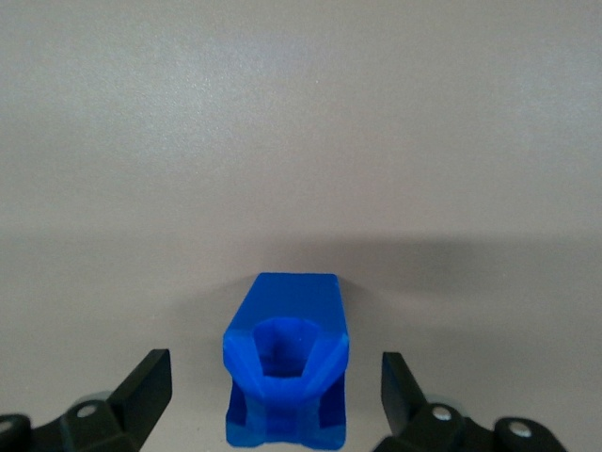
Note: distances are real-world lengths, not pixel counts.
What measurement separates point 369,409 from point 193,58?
22.8cm

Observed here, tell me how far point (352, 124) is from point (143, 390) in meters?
0.16

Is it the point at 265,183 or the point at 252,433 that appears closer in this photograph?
the point at 252,433

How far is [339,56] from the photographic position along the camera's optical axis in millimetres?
193

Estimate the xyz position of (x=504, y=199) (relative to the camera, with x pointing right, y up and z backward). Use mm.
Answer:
(111, 15, -201)

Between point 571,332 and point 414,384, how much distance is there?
0.507ft

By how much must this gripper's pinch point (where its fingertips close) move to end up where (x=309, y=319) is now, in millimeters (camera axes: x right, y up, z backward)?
(12, 17, 12)

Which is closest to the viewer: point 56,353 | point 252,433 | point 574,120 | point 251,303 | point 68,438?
point 68,438

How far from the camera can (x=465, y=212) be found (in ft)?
0.66

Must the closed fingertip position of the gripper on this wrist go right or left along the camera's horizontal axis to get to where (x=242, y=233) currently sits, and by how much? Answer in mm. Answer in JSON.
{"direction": "left", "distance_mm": 26}

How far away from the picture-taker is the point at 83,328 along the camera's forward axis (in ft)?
0.72

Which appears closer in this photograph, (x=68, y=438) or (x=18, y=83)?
(x=68, y=438)

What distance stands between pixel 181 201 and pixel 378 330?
0.14 meters

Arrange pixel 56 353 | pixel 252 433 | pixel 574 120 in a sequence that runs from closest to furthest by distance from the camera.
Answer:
pixel 252 433
pixel 574 120
pixel 56 353

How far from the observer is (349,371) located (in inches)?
8.58

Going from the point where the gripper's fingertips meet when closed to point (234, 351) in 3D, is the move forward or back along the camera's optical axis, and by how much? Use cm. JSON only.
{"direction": "back", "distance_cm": 2.2}

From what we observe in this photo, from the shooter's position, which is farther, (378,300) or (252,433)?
(378,300)

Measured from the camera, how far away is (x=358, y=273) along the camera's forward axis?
20.9 cm

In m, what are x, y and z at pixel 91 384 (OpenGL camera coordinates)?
(-0.133, -0.099, -0.224)

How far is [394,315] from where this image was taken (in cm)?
21.2

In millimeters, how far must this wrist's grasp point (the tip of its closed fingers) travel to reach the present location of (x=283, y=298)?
24

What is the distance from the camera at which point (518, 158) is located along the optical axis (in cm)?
19.7

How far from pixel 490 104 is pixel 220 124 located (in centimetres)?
14.7

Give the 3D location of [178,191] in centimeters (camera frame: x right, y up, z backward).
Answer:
(-7.2, 2.0, -20.6)

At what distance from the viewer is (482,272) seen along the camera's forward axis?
0.21m

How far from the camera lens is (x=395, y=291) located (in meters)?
0.21

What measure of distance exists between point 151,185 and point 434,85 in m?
0.17
